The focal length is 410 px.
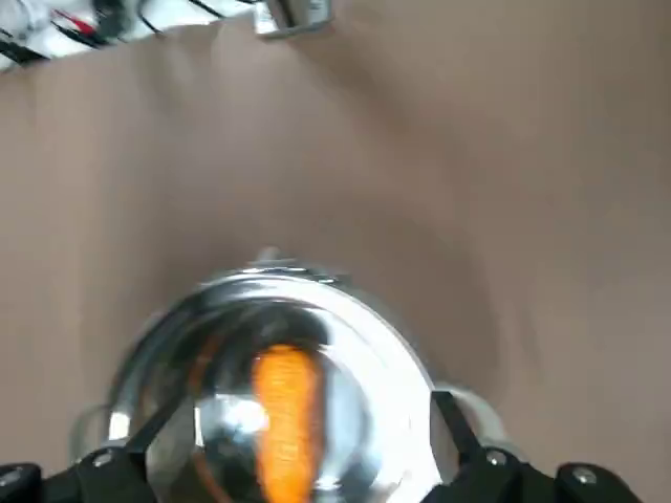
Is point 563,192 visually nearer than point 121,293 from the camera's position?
Yes

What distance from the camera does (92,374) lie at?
44.6 centimetres

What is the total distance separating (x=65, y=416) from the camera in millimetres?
446

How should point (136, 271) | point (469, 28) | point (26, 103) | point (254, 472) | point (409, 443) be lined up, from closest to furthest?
1. point (409, 443)
2. point (254, 472)
3. point (469, 28)
4. point (136, 271)
5. point (26, 103)

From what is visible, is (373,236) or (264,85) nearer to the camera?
(373,236)

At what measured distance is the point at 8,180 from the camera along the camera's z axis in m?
0.50

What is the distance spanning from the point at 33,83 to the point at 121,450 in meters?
0.59

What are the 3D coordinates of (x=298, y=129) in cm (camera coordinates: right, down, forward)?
(-4.2, -13.4, 43.9)

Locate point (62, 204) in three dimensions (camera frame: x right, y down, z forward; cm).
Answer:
(-32.7, -5.8, 48.0)

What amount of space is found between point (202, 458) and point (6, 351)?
28.6 centimetres

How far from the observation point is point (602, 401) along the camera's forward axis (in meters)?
0.36

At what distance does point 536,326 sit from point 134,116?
49.3 centimetres

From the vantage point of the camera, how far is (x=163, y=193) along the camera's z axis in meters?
0.46

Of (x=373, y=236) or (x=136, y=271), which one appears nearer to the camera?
(x=373, y=236)

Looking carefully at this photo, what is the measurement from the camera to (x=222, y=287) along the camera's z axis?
34.1 cm

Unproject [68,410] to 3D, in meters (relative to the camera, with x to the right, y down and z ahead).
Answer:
(-0.297, 0.174, 0.446)

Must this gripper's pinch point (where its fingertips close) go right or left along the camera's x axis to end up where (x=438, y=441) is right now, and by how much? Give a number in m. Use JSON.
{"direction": "right", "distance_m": 0.040}

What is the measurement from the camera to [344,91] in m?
0.43

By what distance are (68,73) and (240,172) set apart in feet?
0.89

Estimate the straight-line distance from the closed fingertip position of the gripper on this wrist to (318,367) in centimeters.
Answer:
23.2

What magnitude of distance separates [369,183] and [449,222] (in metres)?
0.09

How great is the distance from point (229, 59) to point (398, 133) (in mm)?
218

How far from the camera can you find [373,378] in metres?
0.37

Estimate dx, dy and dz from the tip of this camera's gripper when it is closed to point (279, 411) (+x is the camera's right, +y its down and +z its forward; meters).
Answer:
(-0.043, 0.087, 0.206)

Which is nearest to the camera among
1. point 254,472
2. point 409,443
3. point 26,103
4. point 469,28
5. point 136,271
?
point 409,443

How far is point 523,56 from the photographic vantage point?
0.41m

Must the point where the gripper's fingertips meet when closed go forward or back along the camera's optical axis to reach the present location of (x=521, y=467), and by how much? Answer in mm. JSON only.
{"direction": "back", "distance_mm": 63}
